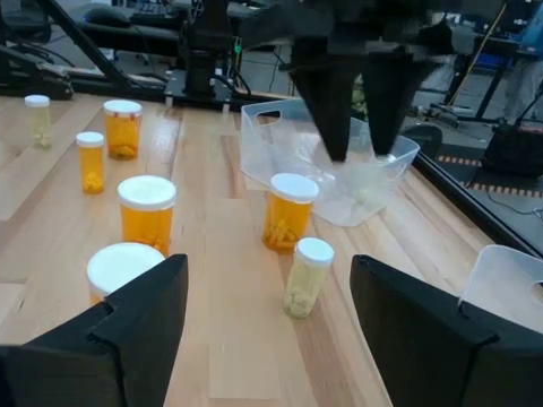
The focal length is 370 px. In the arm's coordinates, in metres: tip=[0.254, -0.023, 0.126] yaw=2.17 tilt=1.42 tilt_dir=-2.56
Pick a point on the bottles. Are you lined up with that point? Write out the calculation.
Bottles: at (290, 211)
Spot straight below the gripper: below the picture
Gap right in the picture ≈ 0.049 m
Gap up in the picture ≈ 0.206 m
Picture right, in the arm's axes = (cos(yaw), sin(yaw)) = (cos(2.17), sin(2.17)) = (-0.564, 0.826)
Picture up, in the arm's axes = (-sin(yaw), cos(yaw)) = (-0.826, -0.564)
Move = gap right × picture right + gap up × picture up = 0.049 × (-0.564, 0.826) + 0.206 × (-0.826, -0.564) = (-0.198, -0.076) m
Goal = tip + move = (0.254, -0.023) + (-0.198, -0.076) = (0.056, -0.099) m
Length of the move = √((-0.198)² + (-0.076)²) = 0.212 m
Lined up (within 0.02 m)? 0.212 ≥ 0.02, so no
